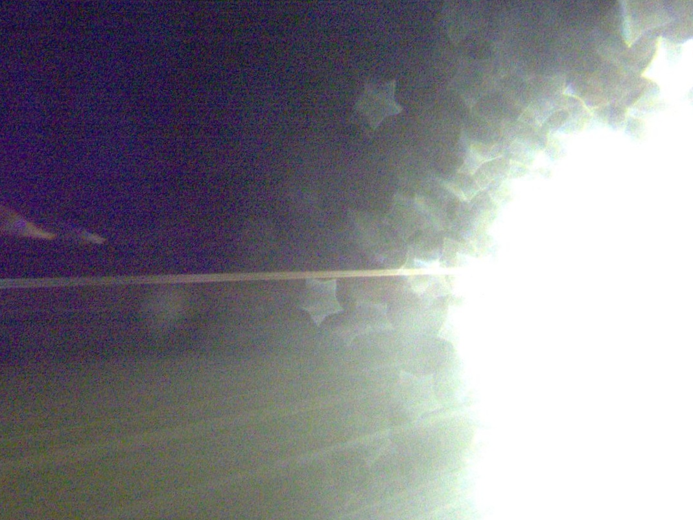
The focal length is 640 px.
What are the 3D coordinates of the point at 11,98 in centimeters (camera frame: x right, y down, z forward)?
(-1941, -905, 3483)

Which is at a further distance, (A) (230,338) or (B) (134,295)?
(B) (134,295)

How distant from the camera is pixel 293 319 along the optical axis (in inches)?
502

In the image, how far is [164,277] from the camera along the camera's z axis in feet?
76.0

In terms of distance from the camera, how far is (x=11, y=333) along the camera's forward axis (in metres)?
10.0

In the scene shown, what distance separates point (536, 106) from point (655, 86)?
2606cm

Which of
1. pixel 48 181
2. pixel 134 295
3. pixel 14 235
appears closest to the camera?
pixel 134 295

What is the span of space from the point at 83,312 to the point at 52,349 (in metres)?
7.34

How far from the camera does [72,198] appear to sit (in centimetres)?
3312

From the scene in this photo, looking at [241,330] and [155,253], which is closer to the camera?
[241,330]

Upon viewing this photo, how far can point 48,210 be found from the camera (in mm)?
30928

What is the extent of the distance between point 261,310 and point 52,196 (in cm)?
2209

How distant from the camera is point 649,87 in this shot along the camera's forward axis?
7367cm

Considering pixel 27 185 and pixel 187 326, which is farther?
pixel 27 185

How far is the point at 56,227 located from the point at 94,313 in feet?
67.1

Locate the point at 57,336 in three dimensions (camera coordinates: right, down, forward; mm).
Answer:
(-4510, 1162, 9558)

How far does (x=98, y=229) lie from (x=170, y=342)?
56.5 m

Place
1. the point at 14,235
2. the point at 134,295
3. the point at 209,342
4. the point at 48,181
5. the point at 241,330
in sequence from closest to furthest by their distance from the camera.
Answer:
the point at 209,342
the point at 241,330
the point at 134,295
the point at 14,235
the point at 48,181

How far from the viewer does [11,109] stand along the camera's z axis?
35.2 metres

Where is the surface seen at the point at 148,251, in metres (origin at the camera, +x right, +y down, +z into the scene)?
(-9.86, -0.39, 30.97)

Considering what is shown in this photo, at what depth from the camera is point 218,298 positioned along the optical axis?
20501 mm

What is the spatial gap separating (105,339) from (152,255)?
73.5ft

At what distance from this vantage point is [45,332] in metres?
10.3
